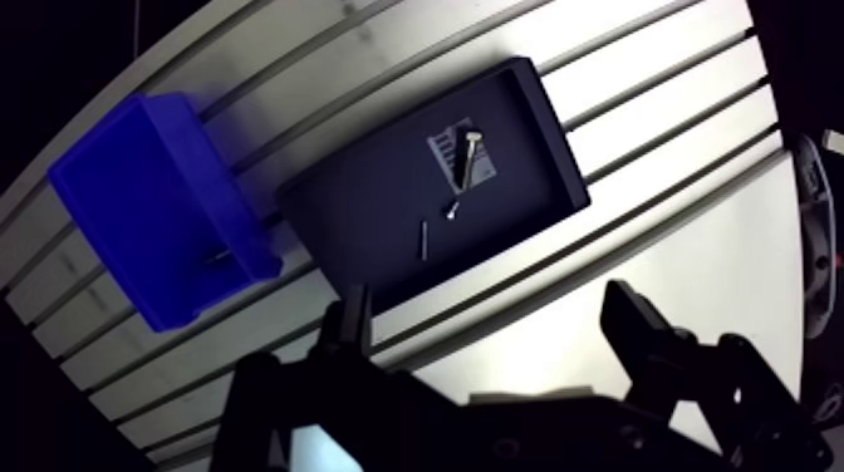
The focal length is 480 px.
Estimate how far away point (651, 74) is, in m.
0.345
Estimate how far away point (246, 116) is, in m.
0.347
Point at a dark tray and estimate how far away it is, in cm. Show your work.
Location: (358, 200)
Endpoints: (313, 255), (559, 126)
Size in pixels = √((559 − 313)² + (255 − 126)²) = 278 px
True size ≈ 20.8 cm
Distance from the camera = focal length × true size / size in pixels = 480 × 20.8 / 278 = 35.9 cm
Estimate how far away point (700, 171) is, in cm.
38.6
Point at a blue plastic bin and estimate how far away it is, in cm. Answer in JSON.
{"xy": [142, 181], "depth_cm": 35.7}
